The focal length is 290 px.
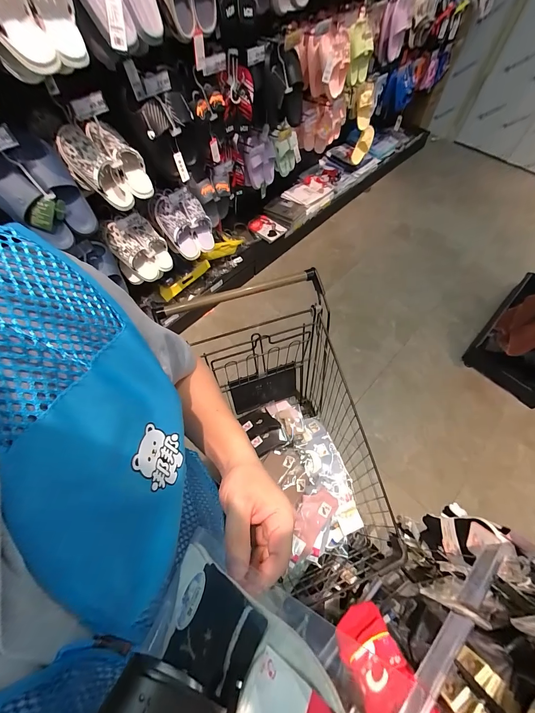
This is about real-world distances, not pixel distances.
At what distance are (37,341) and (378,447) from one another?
4.639 feet

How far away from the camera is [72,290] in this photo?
0.222 metres

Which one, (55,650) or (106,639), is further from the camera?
(106,639)

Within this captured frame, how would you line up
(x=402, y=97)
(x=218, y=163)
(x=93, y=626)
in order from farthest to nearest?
(x=402, y=97) > (x=218, y=163) > (x=93, y=626)

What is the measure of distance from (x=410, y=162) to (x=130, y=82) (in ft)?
6.811

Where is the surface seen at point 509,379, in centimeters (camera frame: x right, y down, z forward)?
(114.9, 10.9, 135.9)

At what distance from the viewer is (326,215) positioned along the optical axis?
191.6cm

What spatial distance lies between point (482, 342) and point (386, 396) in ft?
1.810

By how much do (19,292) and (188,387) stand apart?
0.240 metres

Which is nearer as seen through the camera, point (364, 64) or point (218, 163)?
point (218, 163)

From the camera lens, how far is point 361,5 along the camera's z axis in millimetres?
1320

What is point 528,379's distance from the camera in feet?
4.257

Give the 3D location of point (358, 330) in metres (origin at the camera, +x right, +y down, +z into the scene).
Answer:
(0.548, -0.154, 1.714)

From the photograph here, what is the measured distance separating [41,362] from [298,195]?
1.949m

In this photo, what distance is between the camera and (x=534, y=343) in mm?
1145

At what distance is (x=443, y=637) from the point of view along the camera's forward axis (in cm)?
39.2

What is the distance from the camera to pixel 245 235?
1717 millimetres

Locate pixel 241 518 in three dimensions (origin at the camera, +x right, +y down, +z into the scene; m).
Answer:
(-0.025, 0.155, 0.273)

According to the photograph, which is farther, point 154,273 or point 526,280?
point 526,280

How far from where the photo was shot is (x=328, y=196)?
185.1 centimetres

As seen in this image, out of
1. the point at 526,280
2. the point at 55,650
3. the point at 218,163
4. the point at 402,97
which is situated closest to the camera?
the point at 55,650

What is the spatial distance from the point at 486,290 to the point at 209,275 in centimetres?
170.5

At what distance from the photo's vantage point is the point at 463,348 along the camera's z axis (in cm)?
151.9
